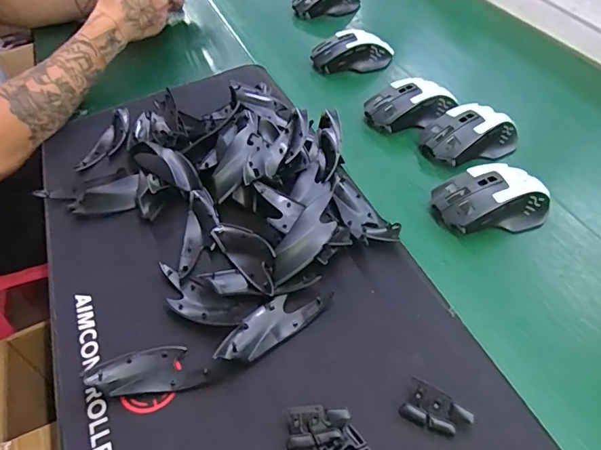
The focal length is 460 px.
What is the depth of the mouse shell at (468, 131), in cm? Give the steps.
Endpoints: (419, 143), (516, 126)
Physical size ≈ 10.9 cm
Size in pixels = √((516 − 419)² + (143 − 126)²) = 98 px
Depth = focal length × physical size ÷ size in pixels = 460 × 10.9 ÷ 98 = 51.2 cm
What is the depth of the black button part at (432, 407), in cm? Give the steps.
Endpoints: (408, 394), (472, 424)
Physical size ≈ 4.7 cm
Size in pixels = √((472 − 408)² + (424 − 394)²) = 71 px
Depth = focal length × physical size ÷ size in pixels = 460 × 4.7 ÷ 71 = 30.5 cm
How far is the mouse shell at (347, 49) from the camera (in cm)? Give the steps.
Endpoints: (310, 54), (394, 52)
Physical size ≈ 11.8 cm
Size in pixels = √((394 − 310)² + (54 − 52)²) = 84 px
Depth = focal length × physical size ÷ size in pixels = 460 × 11.8 ÷ 84 = 64.6 cm
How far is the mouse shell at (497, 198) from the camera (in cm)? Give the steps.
Endpoints: (430, 200), (550, 196)
Physical size ≈ 11.5 cm
Size in pixels = √((550 − 430)² + (200 − 196)²) = 120 px
Depth = focal length × physical size ÷ size in pixels = 460 × 11.5 ÷ 120 = 44.1 cm
